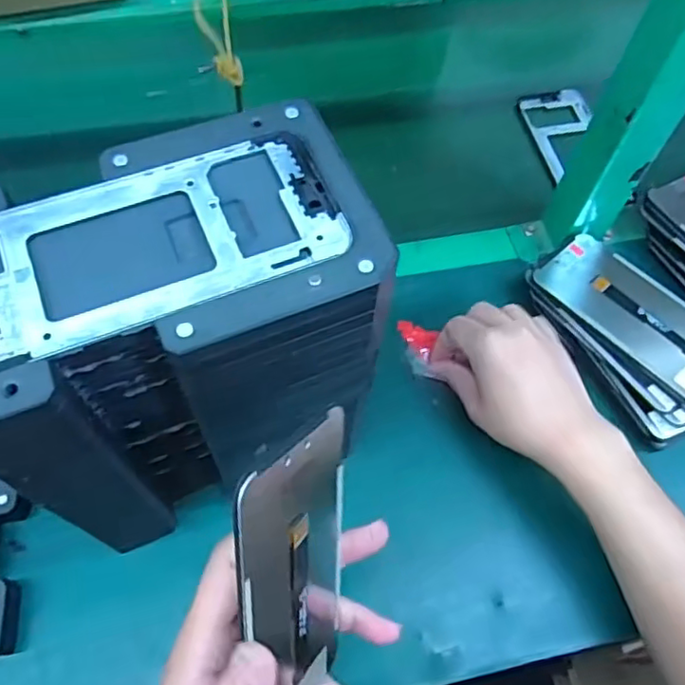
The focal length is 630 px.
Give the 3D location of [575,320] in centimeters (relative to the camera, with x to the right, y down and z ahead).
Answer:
(18.8, -1.8, 50.4)

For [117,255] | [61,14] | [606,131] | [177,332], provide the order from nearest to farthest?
[177,332], [117,255], [606,131], [61,14]

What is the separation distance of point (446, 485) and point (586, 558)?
10.6cm

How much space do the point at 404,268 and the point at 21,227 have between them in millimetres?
350

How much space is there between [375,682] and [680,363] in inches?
12.55

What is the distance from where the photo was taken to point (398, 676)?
0.409 metres

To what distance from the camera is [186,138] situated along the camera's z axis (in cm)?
29.0

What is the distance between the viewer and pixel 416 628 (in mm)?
423

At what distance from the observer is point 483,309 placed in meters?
0.489

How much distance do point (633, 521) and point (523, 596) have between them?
0.307 ft

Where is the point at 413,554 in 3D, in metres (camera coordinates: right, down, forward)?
(0.049, 0.149, 0.441)

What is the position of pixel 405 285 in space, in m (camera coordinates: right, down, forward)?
(0.055, -0.051, 0.548)

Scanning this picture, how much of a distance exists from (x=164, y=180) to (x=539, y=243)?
39.4cm

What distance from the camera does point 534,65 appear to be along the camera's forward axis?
0.848 metres

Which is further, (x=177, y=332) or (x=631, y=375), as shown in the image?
(x=631, y=375)

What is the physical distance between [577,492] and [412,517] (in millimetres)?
114

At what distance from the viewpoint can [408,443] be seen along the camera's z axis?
1.563 ft

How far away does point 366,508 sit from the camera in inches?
17.80

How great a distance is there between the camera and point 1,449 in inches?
9.61

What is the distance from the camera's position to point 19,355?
0.776 feet

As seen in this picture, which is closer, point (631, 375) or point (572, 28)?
point (631, 375)

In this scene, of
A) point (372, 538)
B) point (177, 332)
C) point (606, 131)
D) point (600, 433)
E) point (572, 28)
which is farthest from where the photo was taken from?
point (572, 28)

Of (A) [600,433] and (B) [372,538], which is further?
(A) [600,433]
